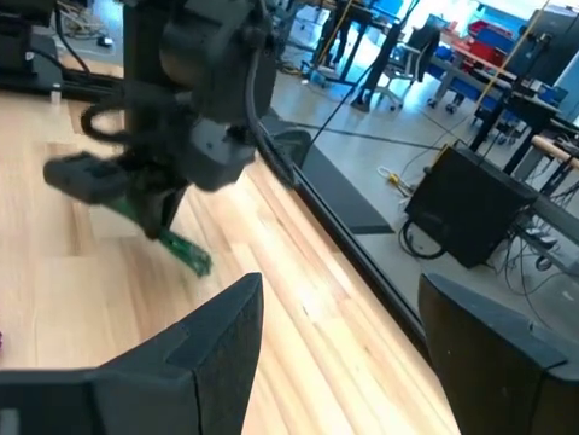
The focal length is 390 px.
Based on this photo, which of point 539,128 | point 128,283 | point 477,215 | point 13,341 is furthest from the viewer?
point 539,128

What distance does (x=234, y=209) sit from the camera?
518mm

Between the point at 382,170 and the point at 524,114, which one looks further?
the point at 382,170

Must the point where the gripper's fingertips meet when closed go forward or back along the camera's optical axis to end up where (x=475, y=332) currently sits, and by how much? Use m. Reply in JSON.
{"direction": "back", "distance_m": 0.033}

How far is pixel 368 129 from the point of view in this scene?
4.137m

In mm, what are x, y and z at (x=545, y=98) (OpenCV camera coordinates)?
(1949, -903, 2847)

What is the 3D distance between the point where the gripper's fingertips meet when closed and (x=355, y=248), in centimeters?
41.2

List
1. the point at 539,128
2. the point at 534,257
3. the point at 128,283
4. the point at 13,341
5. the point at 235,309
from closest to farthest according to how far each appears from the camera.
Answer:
the point at 235,309, the point at 13,341, the point at 128,283, the point at 539,128, the point at 534,257

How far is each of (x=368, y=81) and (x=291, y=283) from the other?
4.819 m

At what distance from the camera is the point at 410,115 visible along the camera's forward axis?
17.255 feet

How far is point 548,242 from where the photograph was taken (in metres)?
2.665

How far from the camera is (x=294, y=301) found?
0.419 metres

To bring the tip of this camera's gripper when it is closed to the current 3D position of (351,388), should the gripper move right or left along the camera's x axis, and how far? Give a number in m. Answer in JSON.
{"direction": "right", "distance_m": 0.041}

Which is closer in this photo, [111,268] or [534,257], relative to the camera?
[111,268]

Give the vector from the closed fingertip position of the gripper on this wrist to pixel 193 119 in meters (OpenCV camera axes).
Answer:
(-0.088, -0.093, 0.188)

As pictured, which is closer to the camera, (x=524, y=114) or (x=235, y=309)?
(x=235, y=309)

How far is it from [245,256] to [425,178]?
7.462 ft

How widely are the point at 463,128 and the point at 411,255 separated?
3.486 meters

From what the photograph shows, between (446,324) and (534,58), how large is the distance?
2.966m

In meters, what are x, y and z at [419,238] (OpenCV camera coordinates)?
(0.844, 0.138, 2.491)

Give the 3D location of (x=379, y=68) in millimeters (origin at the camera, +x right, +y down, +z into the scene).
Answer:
(1097, -1810, 4697)

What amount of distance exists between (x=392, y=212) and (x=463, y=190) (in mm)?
533

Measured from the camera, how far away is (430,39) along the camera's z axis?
187.72 inches

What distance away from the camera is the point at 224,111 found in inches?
10.32

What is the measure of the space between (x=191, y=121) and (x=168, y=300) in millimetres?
165

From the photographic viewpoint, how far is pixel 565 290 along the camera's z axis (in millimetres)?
2733

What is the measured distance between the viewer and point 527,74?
2.458 m
